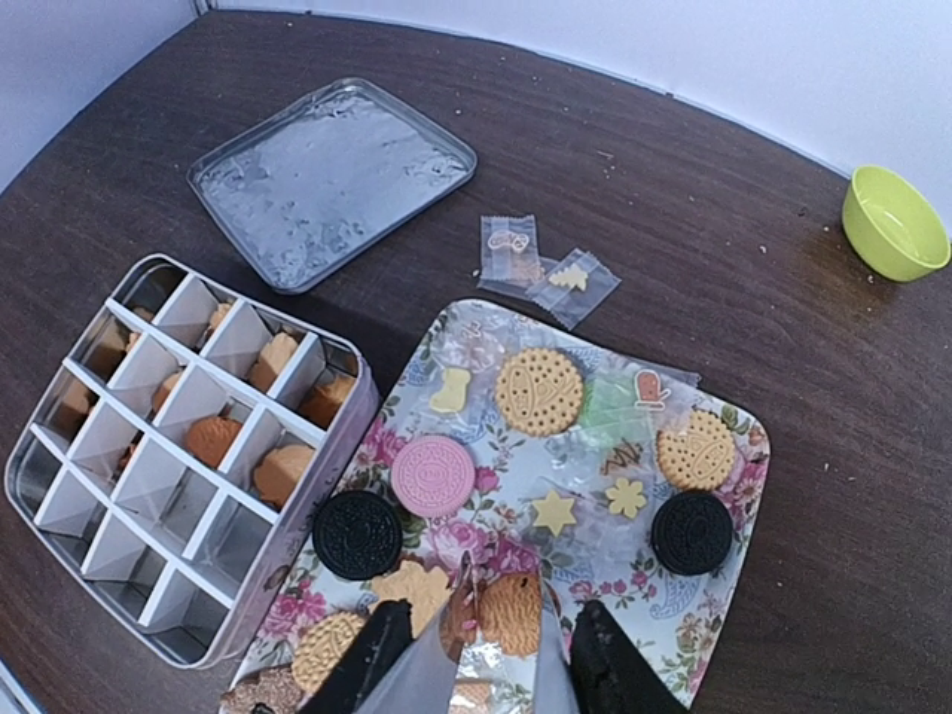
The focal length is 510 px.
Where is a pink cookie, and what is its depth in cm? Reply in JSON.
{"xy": [435, 472], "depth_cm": 26.0}
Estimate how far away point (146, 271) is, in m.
0.272
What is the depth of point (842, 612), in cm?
22.5
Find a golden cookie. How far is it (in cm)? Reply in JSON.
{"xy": [540, 390], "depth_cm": 26.9}
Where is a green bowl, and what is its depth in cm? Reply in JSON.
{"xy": [894, 229], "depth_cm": 34.8}
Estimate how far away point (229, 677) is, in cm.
21.1
